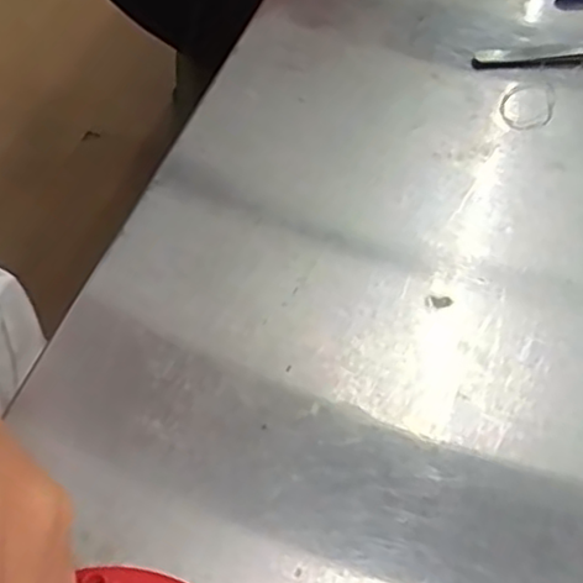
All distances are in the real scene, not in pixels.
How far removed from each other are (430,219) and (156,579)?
0.189 meters

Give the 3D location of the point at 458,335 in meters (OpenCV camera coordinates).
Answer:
(0.067, 0.017, 0.318)

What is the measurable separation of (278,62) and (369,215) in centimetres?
11.4

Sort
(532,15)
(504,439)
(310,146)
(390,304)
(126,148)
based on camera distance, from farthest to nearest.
(126,148) > (532,15) > (310,146) > (390,304) > (504,439)

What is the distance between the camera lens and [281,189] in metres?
0.362

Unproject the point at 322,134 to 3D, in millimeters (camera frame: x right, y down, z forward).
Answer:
(16, -78, 383)

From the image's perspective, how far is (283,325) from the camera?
12.64 inches

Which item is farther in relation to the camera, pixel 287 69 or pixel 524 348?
pixel 287 69

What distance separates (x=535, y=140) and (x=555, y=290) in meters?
0.089

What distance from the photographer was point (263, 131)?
384mm

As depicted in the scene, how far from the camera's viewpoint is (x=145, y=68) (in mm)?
1379

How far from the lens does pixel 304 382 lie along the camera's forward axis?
31.2 centimetres

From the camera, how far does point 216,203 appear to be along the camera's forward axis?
1.161ft

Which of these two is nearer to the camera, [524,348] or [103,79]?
[524,348]

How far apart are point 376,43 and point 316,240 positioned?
0.460 ft

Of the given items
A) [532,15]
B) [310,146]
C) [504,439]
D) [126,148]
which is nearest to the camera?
[504,439]

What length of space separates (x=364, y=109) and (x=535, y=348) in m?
0.150

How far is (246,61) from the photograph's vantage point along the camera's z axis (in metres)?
0.409

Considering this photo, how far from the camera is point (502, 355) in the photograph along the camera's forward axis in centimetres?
31.4

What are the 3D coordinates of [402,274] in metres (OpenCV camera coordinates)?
(0.047, -0.008, 0.336)

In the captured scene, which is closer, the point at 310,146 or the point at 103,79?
the point at 310,146

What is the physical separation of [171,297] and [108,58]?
1.194 metres

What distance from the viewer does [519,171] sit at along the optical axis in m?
0.369
